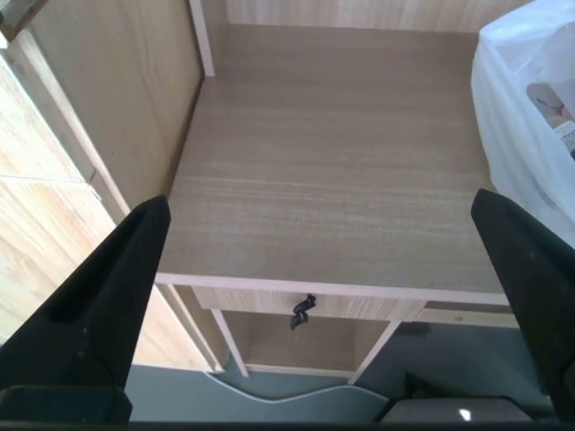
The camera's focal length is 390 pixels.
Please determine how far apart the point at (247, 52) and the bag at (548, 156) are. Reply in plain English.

It comes to 0.448 meters.

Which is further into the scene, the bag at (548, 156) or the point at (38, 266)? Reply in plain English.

It would be the point at (38, 266).

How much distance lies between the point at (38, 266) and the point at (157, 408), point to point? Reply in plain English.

It comes to 0.664 meters.

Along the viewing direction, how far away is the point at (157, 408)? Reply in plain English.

Its depth is about 0.998 meters.

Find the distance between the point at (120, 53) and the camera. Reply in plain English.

0.354 meters from the camera.

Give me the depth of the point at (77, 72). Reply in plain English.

It's roughly 0.293 meters from the lens.

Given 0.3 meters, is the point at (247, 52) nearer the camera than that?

no

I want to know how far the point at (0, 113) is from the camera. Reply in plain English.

Estimated at 0.276 meters.

